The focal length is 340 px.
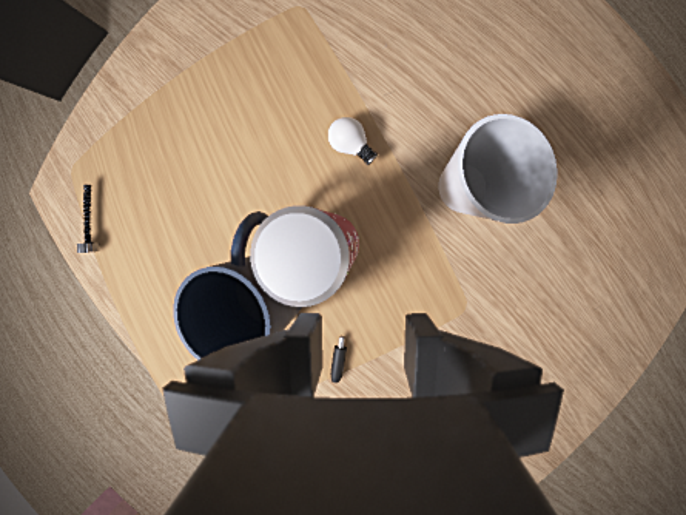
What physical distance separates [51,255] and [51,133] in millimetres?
690

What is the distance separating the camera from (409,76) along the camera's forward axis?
281 mm

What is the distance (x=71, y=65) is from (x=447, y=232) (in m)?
2.064

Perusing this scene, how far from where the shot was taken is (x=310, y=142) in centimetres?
29.5

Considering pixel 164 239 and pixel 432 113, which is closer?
pixel 432 113

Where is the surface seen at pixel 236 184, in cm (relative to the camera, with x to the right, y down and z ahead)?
(-10.2, -6.9, 30.5)

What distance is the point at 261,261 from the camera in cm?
17.2

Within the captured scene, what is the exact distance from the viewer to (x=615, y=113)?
261 millimetres

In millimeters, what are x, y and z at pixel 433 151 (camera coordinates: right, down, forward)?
(82, -95, 287)

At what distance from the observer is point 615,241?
27.6 centimetres

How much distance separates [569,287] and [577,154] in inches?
5.34

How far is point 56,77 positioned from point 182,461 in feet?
7.029

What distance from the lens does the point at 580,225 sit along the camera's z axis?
0.279m

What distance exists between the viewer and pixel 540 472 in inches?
12.14

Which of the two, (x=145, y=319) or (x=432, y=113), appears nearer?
(x=432, y=113)

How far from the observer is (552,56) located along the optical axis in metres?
0.263
